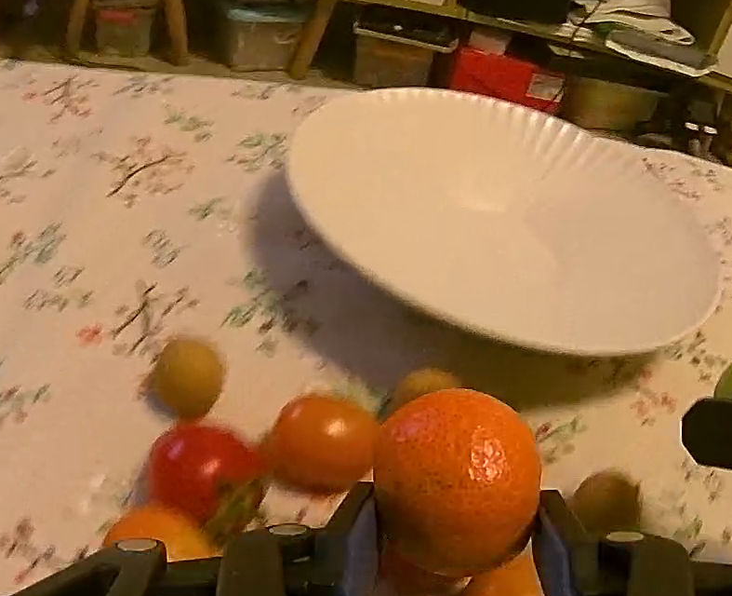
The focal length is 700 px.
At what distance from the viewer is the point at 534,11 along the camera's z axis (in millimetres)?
1141

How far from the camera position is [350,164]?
0.33 meters

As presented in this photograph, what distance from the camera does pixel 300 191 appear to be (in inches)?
11.05

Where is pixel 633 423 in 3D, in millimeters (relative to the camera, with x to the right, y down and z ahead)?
(109, 51, 267)

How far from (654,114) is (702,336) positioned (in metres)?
1.17

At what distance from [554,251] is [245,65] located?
103.4cm

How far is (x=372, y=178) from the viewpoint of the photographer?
0.34 metres

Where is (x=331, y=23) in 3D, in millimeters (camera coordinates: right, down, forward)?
(-74, -509, 1225)

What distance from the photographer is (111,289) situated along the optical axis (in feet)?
0.91

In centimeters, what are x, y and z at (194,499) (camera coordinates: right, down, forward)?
(-4.9, 5.5, 18.5)

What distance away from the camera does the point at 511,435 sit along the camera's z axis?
13.8 centimetres

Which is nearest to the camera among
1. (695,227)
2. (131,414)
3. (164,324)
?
(131,414)

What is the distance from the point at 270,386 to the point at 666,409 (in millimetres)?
167

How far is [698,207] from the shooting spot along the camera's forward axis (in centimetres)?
42.5

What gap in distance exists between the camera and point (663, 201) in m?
0.35

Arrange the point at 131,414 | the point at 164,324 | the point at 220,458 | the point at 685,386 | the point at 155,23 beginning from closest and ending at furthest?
the point at 220,458 → the point at 131,414 → the point at 164,324 → the point at 685,386 → the point at 155,23

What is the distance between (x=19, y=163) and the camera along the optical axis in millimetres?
333

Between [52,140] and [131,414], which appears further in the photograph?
[52,140]

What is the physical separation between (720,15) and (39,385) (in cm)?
133.4

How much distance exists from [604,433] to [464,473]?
15.0 centimetres

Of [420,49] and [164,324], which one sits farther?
[420,49]

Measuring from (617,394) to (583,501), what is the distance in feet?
0.25

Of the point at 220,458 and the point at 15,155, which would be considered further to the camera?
the point at 15,155
